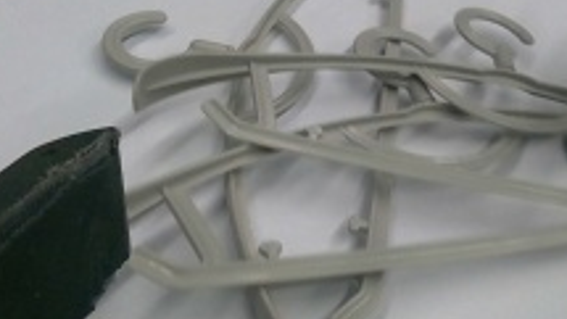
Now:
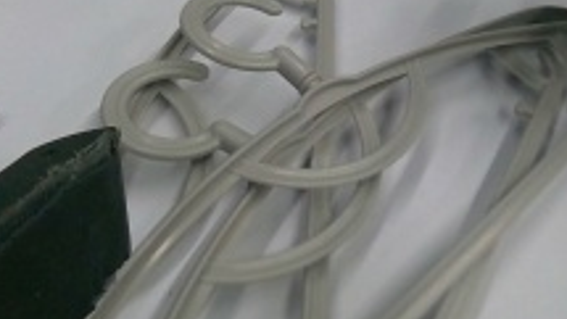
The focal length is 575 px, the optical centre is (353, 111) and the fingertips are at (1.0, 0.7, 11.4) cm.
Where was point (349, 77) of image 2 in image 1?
[412, 32]
